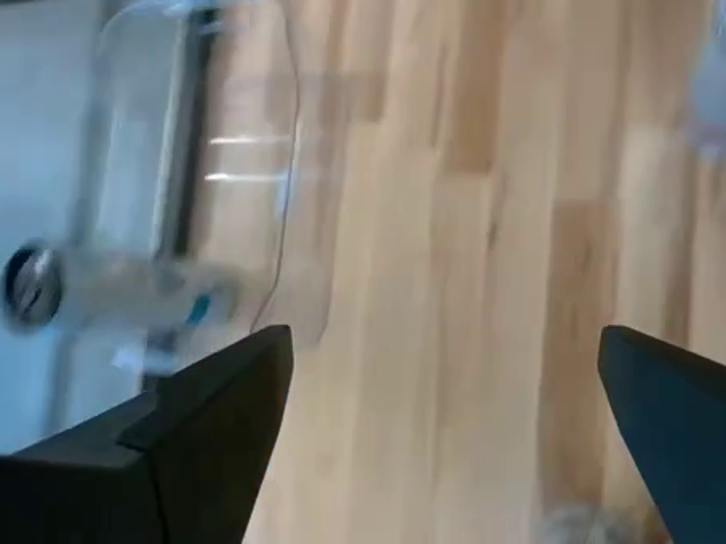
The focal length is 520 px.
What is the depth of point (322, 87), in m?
0.43
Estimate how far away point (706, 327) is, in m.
0.31
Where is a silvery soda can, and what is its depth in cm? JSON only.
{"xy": [77, 288], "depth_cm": 29.6}
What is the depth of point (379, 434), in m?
0.39
